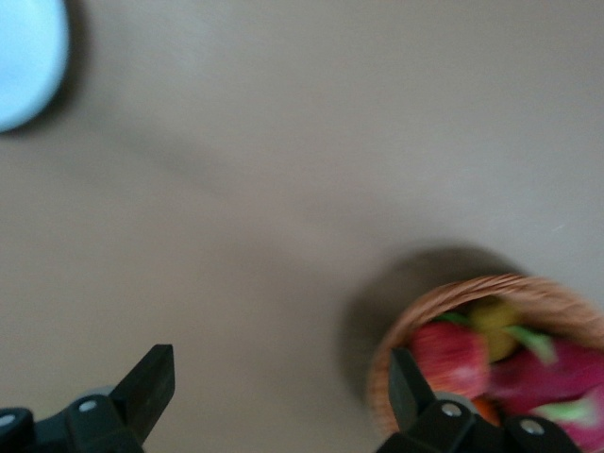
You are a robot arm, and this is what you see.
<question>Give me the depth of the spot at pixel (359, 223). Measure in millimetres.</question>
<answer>About 391 mm</answer>
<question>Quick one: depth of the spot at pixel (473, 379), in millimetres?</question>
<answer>About 331 mm</answer>
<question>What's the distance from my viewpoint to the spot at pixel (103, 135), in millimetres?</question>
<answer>About 363 mm</answer>
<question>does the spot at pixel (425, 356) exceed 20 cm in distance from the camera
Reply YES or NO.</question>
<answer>YES</answer>
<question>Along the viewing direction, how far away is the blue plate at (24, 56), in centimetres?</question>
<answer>About 33.6 cm</answer>
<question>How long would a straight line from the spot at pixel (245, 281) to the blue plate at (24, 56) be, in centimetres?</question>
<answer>About 30.0 cm</answer>
